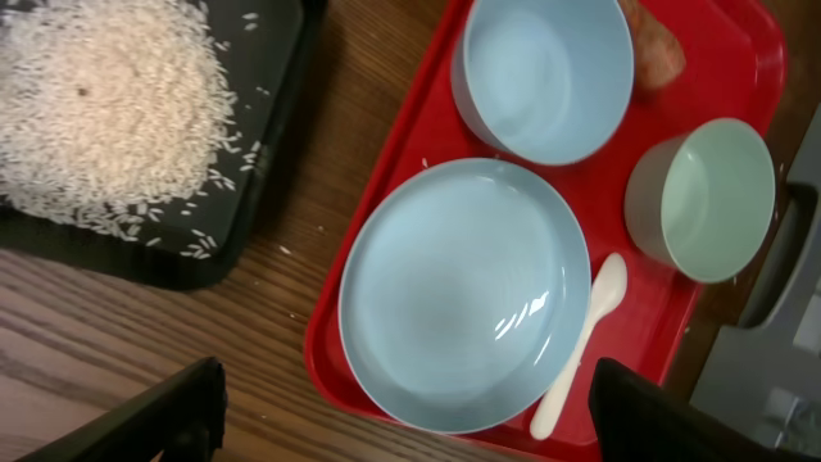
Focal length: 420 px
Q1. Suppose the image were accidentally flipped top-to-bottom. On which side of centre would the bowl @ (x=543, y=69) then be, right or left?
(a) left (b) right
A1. b

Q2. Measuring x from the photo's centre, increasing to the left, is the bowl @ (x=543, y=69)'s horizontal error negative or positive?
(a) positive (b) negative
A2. b

